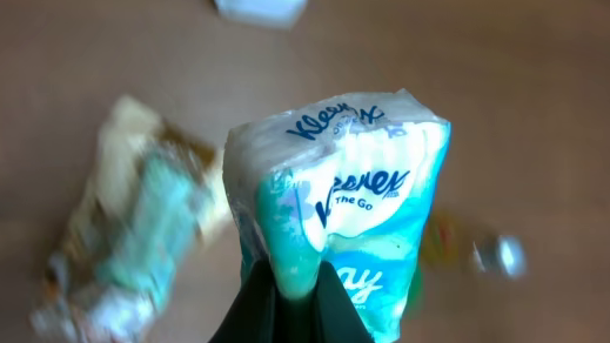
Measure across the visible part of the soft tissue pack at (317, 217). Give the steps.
Real size: about 5.3 cm
Edges: (297, 299), (349, 94)
Size in pixels = sqrt((349 - 297)^2 + (299 - 94)^2) = 211 px
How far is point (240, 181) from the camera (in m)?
0.088
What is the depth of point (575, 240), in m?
0.615
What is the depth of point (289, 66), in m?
0.455
